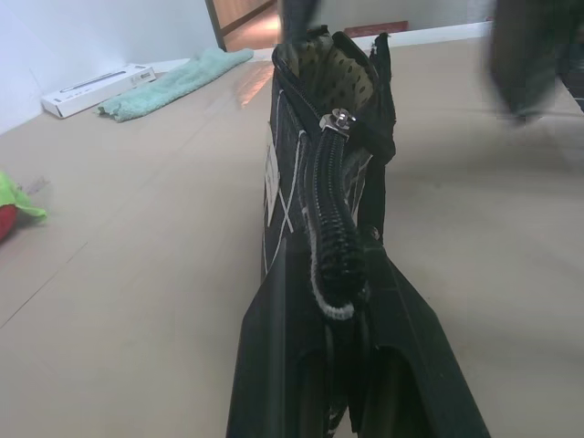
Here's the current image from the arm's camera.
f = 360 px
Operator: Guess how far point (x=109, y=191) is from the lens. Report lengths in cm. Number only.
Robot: 35.0
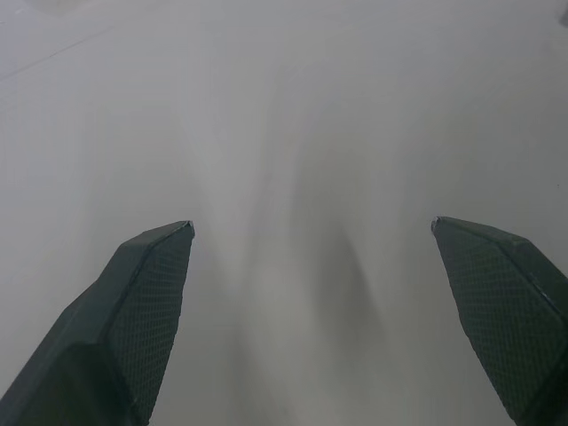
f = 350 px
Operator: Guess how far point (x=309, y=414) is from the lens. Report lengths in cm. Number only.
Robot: 11.7
